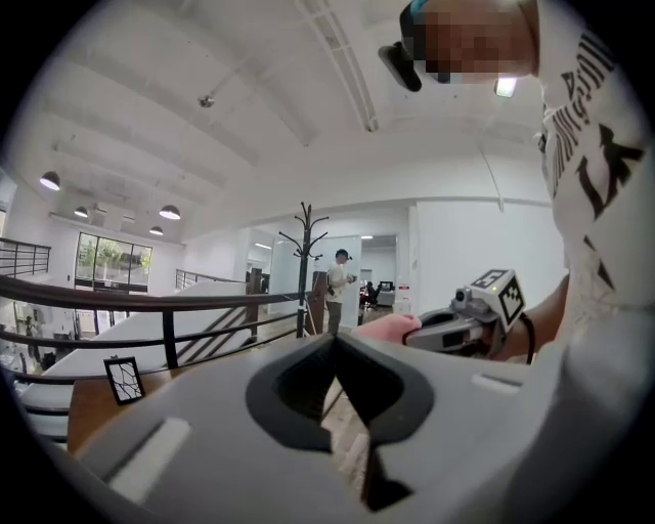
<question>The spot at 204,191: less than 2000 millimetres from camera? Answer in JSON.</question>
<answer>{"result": false}</answer>
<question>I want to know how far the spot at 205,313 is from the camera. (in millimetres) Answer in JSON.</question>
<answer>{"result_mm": 1871}</answer>
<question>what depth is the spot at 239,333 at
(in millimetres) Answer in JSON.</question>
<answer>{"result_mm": 2316}</answer>
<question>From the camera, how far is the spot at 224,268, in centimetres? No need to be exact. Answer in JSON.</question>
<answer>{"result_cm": 338}</answer>
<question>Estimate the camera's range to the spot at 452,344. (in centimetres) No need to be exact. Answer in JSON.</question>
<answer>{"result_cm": 15}</answer>
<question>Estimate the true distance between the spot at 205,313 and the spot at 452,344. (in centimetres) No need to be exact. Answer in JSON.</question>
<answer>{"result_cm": 275}</answer>
